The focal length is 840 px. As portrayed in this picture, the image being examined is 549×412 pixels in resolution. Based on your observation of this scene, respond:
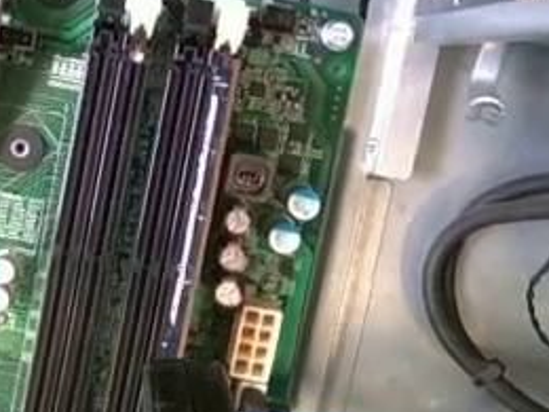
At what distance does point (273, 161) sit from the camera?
0.704ft

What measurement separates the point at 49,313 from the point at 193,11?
0.084 metres

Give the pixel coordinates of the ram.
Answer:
(188,186)

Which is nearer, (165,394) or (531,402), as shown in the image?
(165,394)

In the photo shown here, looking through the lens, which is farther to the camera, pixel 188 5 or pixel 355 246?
pixel 355 246

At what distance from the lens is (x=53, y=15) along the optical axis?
203 millimetres

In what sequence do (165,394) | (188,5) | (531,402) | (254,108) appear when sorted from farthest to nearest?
(531,402), (254,108), (188,5), (165,394)

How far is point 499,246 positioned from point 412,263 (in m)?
0.025

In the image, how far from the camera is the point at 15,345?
0.707 ft

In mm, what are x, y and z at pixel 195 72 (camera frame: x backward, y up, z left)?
(-205, 33, 20)

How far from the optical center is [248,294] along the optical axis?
0.218 m

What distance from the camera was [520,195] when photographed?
0.239 metres

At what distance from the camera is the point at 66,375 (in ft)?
0.696

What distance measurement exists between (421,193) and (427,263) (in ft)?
0.063

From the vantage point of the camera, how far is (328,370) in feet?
0.802

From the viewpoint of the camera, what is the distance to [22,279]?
21.3 cm

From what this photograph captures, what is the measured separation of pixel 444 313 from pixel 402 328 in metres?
0.014

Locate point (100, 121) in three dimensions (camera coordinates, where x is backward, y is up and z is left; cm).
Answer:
(-20.4, 2.1, 4.3)
